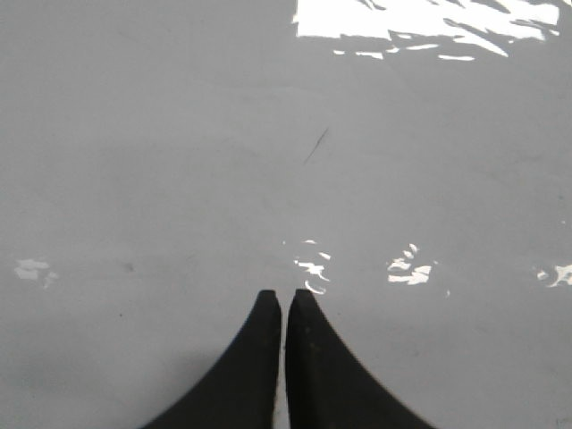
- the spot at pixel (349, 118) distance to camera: 7 inches
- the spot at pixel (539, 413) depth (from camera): 7 inches
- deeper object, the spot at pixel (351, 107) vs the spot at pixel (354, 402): The spot at pixel (351, 107)
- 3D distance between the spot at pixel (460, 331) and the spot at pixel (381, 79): 4 inches
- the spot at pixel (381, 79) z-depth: 7 inches
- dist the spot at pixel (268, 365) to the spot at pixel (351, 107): 5 inches
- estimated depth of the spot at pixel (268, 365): 3 inches
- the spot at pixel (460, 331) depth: 7 inches
